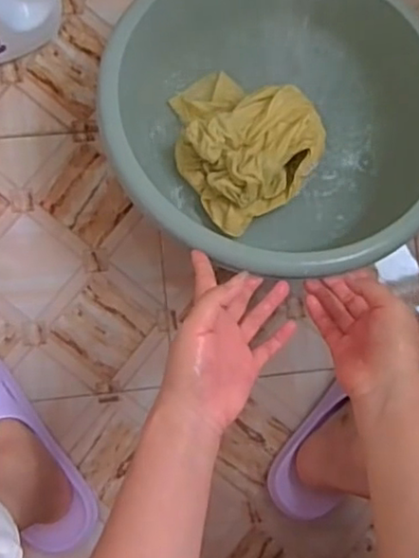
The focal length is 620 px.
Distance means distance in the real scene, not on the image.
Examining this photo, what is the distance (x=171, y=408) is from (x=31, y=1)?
18.37 inches

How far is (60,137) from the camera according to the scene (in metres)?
0.720

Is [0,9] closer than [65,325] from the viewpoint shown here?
Yes

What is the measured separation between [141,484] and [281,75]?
0.505m

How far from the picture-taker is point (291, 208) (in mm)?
700

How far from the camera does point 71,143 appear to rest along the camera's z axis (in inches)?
28.32

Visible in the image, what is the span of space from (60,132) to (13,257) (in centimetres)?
15.1

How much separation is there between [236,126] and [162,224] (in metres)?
0.151

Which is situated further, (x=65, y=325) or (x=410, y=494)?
(x=65, y=325)

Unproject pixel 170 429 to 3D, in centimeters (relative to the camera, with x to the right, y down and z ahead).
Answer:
(-2.8, 10.8, 43.6)

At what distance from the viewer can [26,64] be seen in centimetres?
73.1

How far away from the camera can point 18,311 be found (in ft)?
2.280

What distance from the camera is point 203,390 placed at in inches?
17.73

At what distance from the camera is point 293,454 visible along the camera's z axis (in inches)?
26.29

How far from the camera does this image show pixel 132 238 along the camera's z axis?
2.336 ft

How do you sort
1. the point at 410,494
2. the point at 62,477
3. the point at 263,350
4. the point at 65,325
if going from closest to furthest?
1. the point at 410,494
2. the point at 263,350
3. the point at 62,477
4. the point at 65,325

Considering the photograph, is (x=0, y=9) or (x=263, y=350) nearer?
(x=263, y=350)

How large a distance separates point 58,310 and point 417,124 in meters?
0.430

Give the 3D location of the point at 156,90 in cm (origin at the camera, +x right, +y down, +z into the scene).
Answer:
(-5.7, -20.1, 68.6)

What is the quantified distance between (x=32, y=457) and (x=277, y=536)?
288 mm

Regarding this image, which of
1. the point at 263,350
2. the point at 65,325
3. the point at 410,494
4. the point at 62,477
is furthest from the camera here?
the point at 65,325

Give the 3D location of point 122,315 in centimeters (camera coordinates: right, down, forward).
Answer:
(-9.8, 4.2, 70.2)

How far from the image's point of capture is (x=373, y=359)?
466 millimetres
